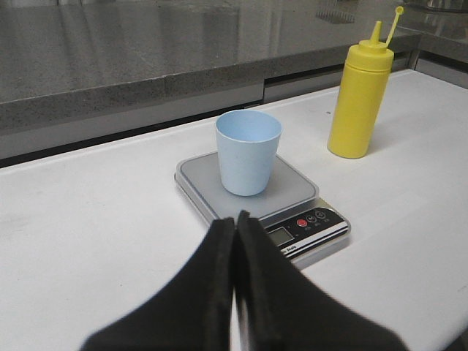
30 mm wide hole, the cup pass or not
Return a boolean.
False

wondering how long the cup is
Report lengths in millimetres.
103

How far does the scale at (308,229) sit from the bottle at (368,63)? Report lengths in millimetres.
238

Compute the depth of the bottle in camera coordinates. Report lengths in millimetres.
480

